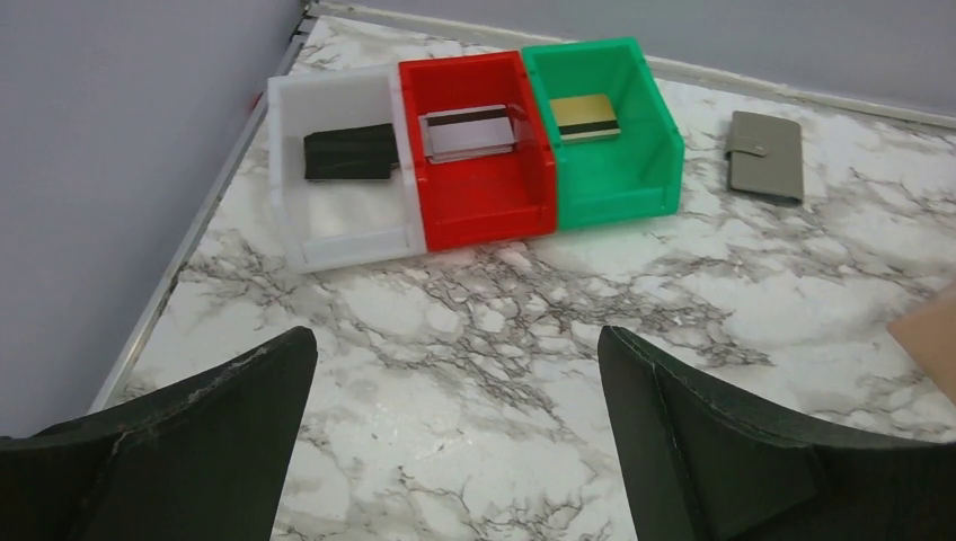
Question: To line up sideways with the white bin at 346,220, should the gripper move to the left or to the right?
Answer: left

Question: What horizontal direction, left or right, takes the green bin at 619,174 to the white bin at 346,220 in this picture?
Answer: left

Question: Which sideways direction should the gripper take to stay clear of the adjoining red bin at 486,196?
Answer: left

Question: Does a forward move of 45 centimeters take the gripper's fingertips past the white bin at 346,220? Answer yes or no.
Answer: Yes.

